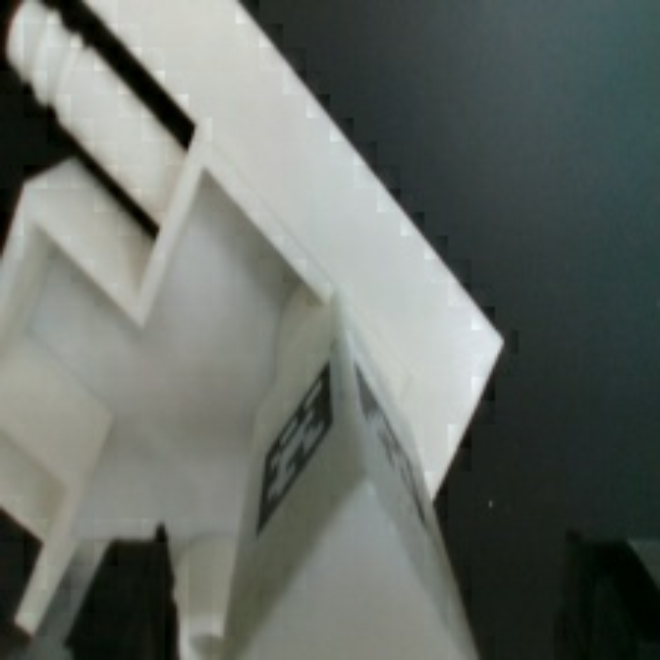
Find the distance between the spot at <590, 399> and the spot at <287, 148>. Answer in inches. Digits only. 5.3
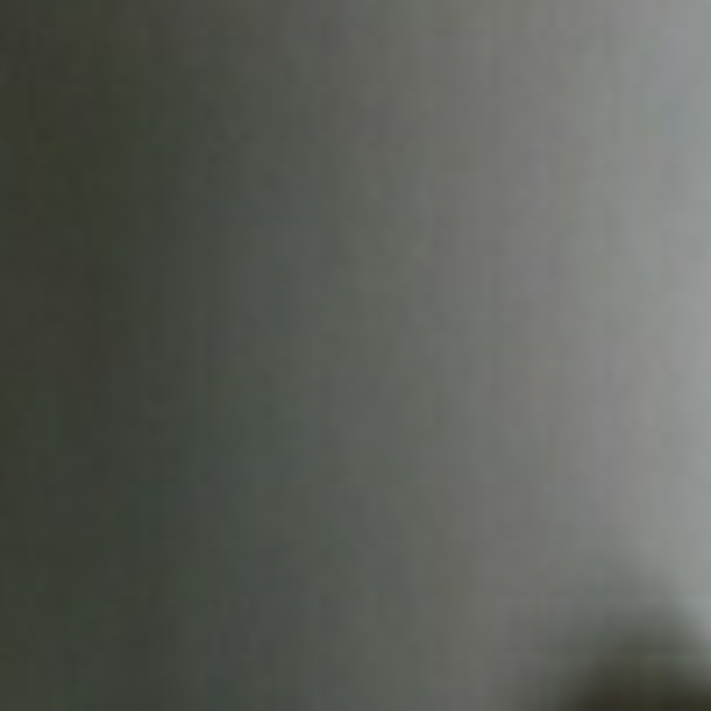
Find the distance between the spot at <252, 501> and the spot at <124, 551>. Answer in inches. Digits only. 0.7
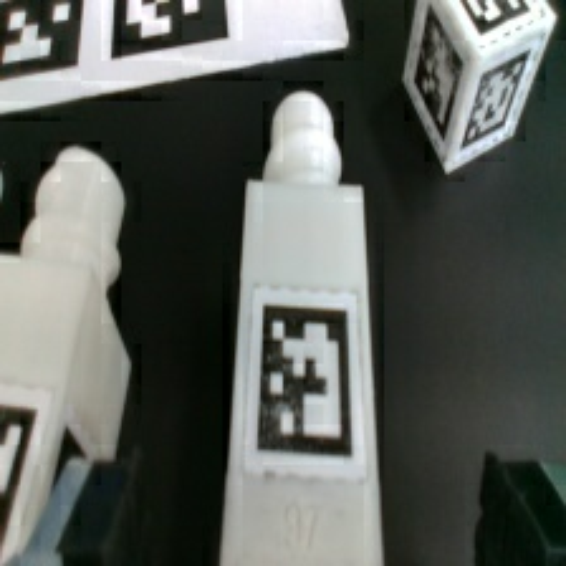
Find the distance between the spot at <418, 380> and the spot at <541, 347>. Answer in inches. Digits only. 1.6
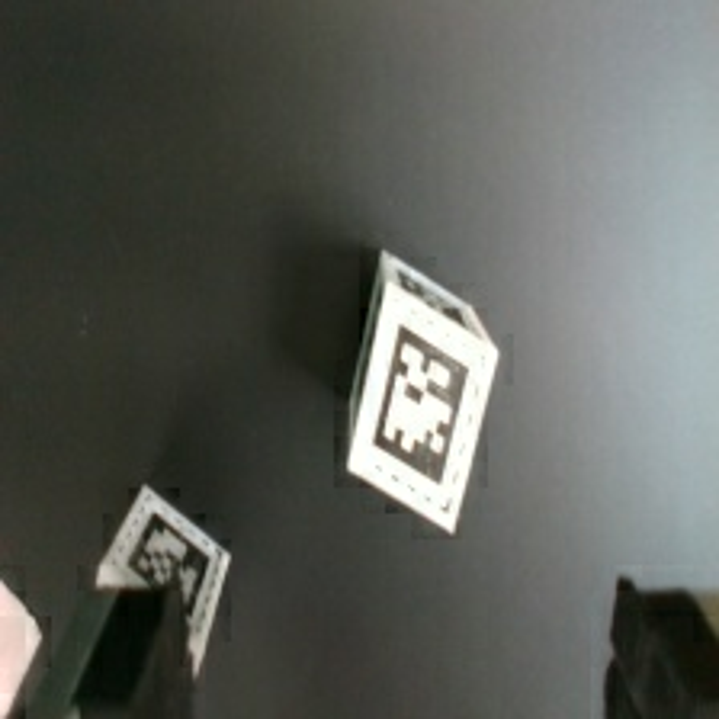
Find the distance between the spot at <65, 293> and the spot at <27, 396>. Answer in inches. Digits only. 0.9
